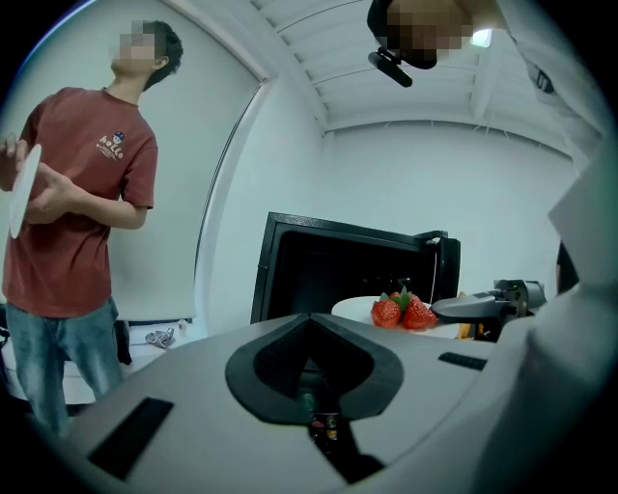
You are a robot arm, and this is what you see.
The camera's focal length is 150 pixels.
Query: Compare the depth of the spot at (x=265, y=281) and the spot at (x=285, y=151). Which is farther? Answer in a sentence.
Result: In terms of distance to the camera, between the spot at (x=265, y=281) and the spot at (x=285, y=151) the larger belongs to the spot at (x=285, y=151).
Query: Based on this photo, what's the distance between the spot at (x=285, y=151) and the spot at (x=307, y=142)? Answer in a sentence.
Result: From the spot at (x=285, y=151) to the spot at (x=307, y=142) it is 0.470 m.
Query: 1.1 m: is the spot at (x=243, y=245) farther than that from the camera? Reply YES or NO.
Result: NO
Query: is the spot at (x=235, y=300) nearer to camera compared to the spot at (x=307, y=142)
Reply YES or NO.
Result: YES
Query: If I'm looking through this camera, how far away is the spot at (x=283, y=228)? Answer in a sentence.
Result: The spot at (x=283, y=228) is at a depth of 0.267 m.
